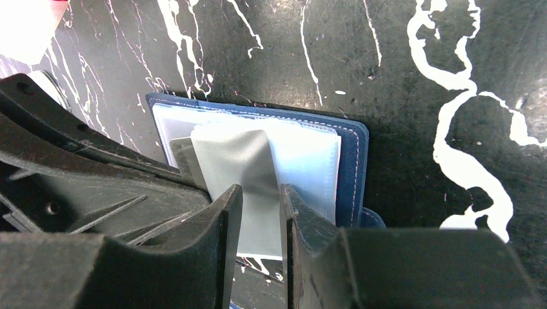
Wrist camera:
Of the spot at <534, 213> and the grey leaf at <235, 161>, which is a longer way from the camera?
the grey leaf at <235, 161>
Depth to the spot at <83, 111>, please.
30 cm
Which is the closer of the two, the spot at <515, 77> or the spot at <97, 174>?
the spot at <515, 77>
How far does the spot at <505, 107> lie from the point of view of this shot?
8 cm
Tell me the distance between the camera and the spot at <516, 30>.
8 cm
